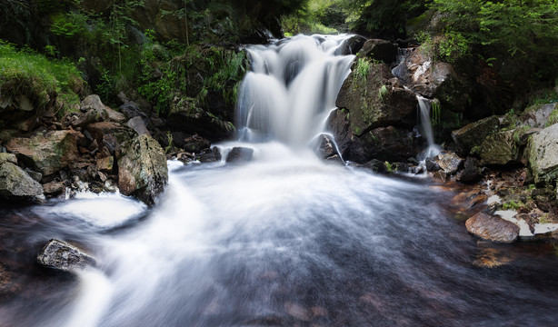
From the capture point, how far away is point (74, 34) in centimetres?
816

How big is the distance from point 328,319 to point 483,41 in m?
7.80

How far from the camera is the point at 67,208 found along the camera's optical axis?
3.97 metres

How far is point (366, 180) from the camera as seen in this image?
6527 mm

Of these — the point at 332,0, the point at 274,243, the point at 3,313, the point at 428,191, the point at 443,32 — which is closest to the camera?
the point at 3,313

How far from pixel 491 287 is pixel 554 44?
645 cm

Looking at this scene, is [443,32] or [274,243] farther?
[443,32]

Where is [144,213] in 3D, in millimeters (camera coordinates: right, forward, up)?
(-2236, 4422, -841)

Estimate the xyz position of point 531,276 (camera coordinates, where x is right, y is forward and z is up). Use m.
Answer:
(2.78, 2.92, -1.25)

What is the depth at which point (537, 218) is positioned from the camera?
12.3 ft

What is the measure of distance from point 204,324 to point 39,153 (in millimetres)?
4035

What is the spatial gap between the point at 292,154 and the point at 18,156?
20.5ft

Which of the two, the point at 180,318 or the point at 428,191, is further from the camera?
the point at 428,191

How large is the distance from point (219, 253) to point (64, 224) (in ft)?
6.94

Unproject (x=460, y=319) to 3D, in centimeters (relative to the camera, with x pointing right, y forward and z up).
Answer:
(163, 239, -140)

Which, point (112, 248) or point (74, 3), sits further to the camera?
point (74, 3)

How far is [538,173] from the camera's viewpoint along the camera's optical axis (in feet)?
13.5

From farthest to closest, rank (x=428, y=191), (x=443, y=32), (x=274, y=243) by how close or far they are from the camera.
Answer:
(x=443, y=32), (x=428, y=191), (x=274, y=243)

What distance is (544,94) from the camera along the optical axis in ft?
21.2

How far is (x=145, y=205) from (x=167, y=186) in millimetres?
791

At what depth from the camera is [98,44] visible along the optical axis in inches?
332

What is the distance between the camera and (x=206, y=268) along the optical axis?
10.9 feet

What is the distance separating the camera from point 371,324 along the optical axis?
2.38 metres
